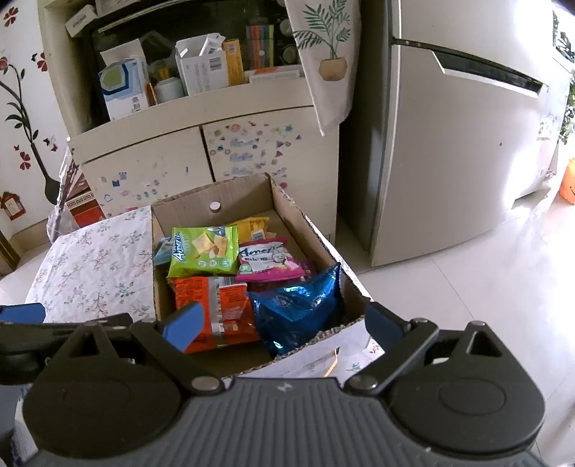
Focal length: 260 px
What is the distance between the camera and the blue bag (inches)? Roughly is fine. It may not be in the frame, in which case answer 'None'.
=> Somewhere near 8 inches.
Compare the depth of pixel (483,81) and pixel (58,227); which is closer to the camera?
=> Pixel (483,81), it seems.
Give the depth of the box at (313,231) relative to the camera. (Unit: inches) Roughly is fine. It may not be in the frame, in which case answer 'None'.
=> Its depth is about 12 inches.
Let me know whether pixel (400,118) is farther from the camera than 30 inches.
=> No
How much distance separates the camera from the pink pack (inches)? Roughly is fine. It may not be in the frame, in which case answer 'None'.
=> I'd estimate 11 inches.
